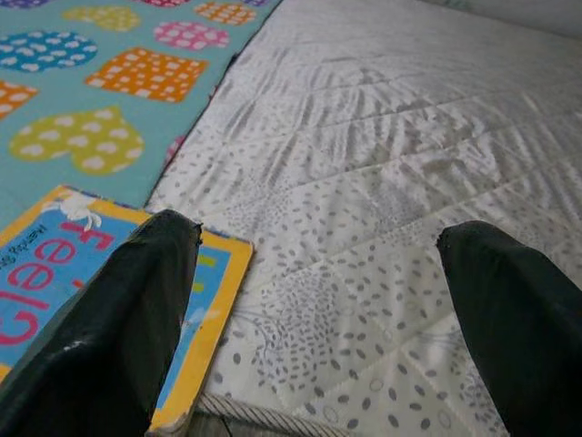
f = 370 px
range to the spot at pixel (x=381, y=240) = 358 mm
the spot at pixel (x=182, y=82) camera range = 512 mm
the spot at pixel (x=255, y=323) z distance from camera = 273 mm
the spot at pixel (x=352, y=30) z-depth = 831 mm
estimated depth of the spot at pixel (x=453, y=164) = 485 mm
the spot at pixel (x=276, y=219) camera depth = 356 mm
the spot at pixel (x=423, y=421) distance from viewpoint = 242 mm
